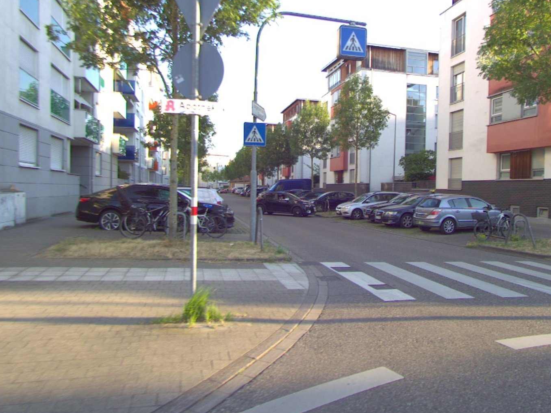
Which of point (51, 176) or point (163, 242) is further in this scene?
point (51, 176)

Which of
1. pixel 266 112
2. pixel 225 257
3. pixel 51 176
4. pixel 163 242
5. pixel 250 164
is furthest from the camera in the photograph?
pixel 250 164

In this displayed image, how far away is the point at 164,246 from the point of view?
8.86m

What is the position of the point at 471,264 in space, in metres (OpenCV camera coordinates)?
(4.31, 1.22, 8.64)

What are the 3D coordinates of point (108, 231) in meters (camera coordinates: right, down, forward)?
(-4.72, 0.68, 11.79)

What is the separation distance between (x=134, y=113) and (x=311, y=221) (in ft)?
90.3

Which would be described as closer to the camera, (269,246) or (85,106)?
(269,246)

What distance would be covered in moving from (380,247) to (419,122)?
31.6 meters

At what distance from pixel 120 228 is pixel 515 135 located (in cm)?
1781

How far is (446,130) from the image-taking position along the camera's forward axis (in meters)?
24.7

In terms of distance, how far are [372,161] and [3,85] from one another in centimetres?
3097

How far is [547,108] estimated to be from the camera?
55.3ft

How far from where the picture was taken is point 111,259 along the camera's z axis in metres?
7.54

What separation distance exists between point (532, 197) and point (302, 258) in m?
15.0

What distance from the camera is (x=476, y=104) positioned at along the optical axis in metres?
22.1

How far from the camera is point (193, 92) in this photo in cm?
430

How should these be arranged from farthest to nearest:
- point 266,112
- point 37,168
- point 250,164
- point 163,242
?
point 250,164, point 37,168, point 266,112, point 163,242

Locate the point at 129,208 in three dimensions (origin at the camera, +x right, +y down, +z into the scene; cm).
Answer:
(-358, 4, 1019)

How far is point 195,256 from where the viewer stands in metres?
8.03

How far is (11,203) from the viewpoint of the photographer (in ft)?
40.9

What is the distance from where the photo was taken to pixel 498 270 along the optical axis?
8.04m

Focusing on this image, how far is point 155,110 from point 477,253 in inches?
778

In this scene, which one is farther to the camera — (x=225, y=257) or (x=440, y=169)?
(x=440, y=169)
